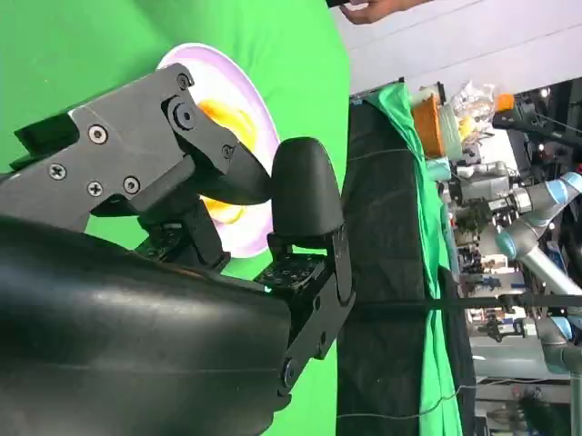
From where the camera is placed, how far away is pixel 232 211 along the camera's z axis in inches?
14.97

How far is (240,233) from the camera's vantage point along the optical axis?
1.277 feet

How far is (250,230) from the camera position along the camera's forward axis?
15.84 inches
